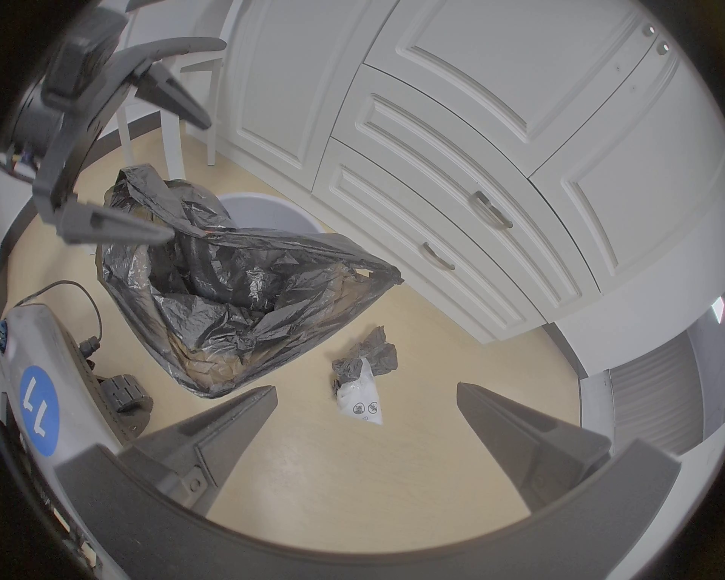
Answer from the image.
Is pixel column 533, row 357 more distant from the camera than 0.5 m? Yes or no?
Yes

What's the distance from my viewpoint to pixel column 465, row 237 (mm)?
Approx. 425 mm

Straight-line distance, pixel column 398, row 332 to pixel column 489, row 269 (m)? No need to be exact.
Approx. 0.30 m

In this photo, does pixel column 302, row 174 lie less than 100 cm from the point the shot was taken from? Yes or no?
Yes

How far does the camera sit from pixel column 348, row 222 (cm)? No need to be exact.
Approx. 56 cm

